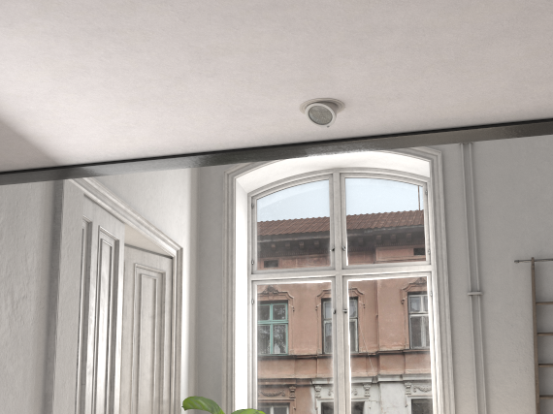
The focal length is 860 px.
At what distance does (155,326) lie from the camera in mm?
7052

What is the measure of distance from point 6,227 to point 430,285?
4.57 metres

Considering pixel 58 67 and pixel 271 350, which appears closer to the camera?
pixel 58 67

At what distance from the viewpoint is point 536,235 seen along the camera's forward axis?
7.51 m

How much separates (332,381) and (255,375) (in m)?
0.73

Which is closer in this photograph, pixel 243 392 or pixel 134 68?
pixel 134 68

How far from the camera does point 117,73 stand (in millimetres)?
3168

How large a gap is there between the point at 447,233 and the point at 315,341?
1.60 metres

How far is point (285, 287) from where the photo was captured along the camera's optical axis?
27.4 ft

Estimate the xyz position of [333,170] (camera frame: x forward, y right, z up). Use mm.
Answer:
(8553, 548, 355)

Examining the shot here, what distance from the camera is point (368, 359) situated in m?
8.00

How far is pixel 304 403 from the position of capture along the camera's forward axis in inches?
315

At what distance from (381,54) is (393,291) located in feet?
17.3

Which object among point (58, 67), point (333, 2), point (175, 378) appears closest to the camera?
point (333, 2)

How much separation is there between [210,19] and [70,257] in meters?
2.89

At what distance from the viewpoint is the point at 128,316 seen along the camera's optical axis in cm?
679

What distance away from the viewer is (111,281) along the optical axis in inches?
238

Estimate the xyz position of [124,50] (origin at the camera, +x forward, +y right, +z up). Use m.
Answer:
(3.00, -0.53, 0.54)

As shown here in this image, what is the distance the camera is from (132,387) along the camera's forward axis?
6.68 meters

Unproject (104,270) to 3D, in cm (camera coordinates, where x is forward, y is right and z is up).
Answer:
(596, -121, -45)

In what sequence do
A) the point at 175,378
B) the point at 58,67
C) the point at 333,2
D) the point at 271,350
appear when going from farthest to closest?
1. the point at 271,350
2. the point at 175,378
3. the point at 58,67
4. the point at 333,2

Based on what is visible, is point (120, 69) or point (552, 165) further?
point (552, 165)

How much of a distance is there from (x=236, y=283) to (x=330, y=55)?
5.06 metres
